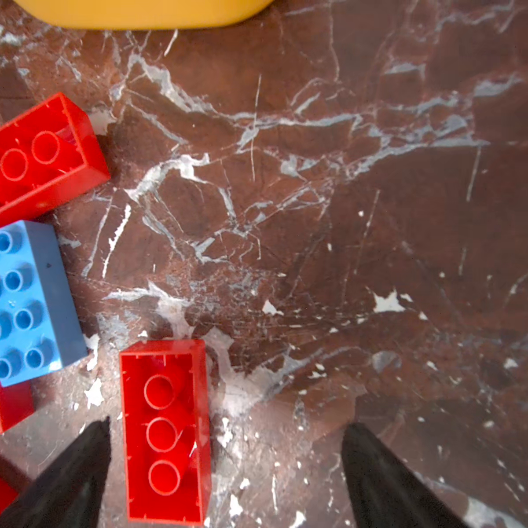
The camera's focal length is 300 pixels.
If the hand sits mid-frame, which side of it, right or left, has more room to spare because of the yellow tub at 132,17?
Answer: right
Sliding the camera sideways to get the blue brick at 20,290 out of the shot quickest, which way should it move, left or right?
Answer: right
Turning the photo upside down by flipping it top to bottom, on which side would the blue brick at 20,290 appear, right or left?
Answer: left
